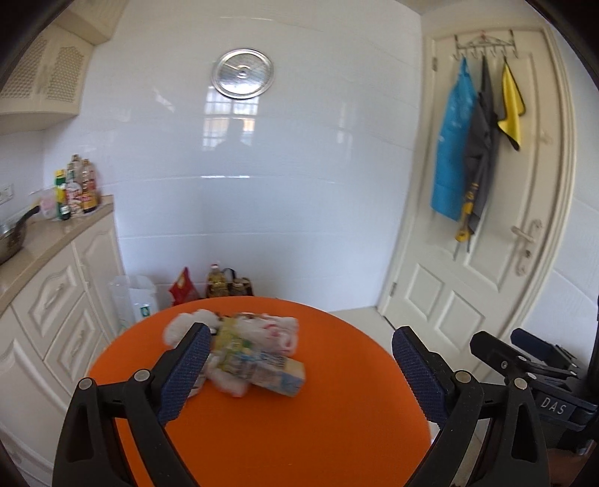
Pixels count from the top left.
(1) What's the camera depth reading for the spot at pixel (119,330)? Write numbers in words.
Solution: Seventy-four centimetres.
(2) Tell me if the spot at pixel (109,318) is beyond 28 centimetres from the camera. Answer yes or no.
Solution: Yes.
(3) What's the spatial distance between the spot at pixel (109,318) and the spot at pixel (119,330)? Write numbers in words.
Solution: Nine centimetres.
